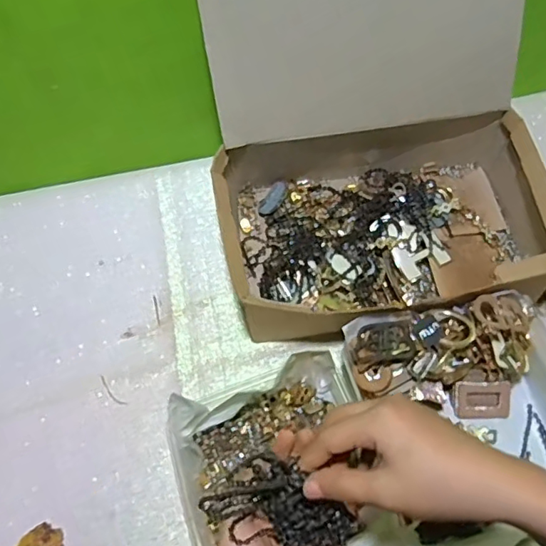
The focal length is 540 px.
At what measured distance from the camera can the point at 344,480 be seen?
12.69 inches

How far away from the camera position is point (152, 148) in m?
0.653

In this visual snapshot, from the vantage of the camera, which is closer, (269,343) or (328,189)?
(269,343)

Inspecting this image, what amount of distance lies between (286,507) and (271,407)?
0.153 meters

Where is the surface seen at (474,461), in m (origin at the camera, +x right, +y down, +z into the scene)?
(0.113, 0.105, 0.303)

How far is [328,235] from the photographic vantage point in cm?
61.1

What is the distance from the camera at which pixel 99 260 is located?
0.650 m

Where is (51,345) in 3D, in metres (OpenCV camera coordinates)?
(-0.238, 0.077, 0.604)

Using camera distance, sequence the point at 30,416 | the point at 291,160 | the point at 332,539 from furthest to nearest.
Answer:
the point at 291,160, the point at 30,416, the point at 332,539

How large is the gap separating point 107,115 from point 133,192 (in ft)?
0.372

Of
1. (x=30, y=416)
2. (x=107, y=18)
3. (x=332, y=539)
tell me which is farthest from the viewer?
(x=30, y=416)

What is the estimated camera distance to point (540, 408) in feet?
1.722

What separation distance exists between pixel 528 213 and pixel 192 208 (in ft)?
1.280

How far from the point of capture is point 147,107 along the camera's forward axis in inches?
23.36

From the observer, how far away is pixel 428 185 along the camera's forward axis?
25.03 inches

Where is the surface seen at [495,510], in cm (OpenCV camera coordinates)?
(11.9, 12.7, 29.0)

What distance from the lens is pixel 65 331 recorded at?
24.03 inches

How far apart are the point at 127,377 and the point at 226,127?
0.281 m

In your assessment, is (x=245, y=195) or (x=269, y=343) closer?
(x=269, y=343)

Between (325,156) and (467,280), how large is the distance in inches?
8.59

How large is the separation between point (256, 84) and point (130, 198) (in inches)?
9.37

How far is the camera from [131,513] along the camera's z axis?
20.70 inches
